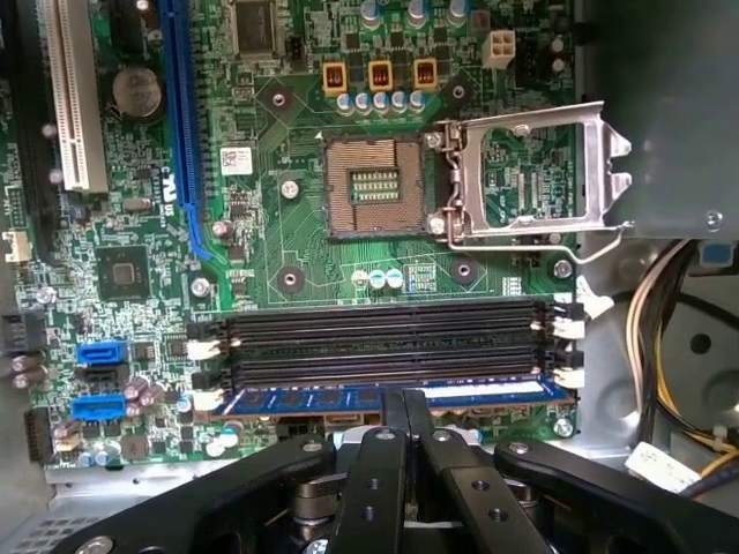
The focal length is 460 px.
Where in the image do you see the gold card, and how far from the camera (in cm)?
I can't see the gold card here.
The spot at pixel (704,297) — depth? Measure in cm.
21.2cm
Tell me the distance between the camera and the ram near (300,403). Measure in cm.
18.5cm
What is the direct line distance between the open processor socket near (377,184) and the spot at pixel (219,498)? Measure in cm.
13.8cm
Let me know whether the spot at pixel (486,439) is farther from the camera than 40cm. Reply YES or NO.
NO
